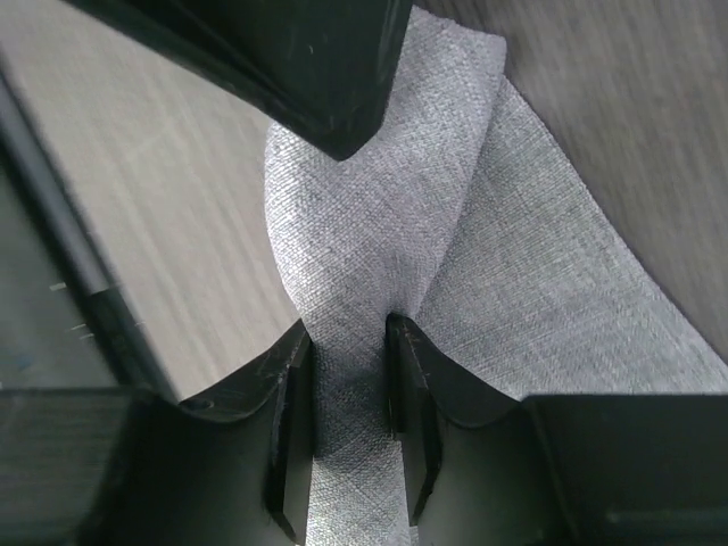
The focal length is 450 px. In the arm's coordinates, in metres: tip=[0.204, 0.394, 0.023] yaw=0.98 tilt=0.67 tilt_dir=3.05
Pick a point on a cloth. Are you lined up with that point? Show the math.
Cloth: at (461, 224)
Going straight down, the gripper lands at: (366, 317)
Gap right in the image ≈ 0.031 m
Gap up in the image ≈ 0.036 m
Image right, in the arm's axes = (cos(yaw), sin(yaw)) = (cos(0.98), sin(0.98)) = (0.557, 0.830)
Image up, in the arm's axes = (-sin(yaw), cos(yaw)) = (-0.830, 0.557)
Move = gap right * image right + gap up * image up = 0.031 * (0.557, 0.830) + 0.036 * (-0.830, 0.557) = (-0.013, 0.046) m
New position = tip + move = (0.204, 0.394) + (-0.013, 0.046) = (0.191, 0.440) m
Length of the move = sqrt((-0.013)^2 + 0.046^2) = 0.048 m
Lined up (within 0.02 m)? 0.048 >= 0.02, so no
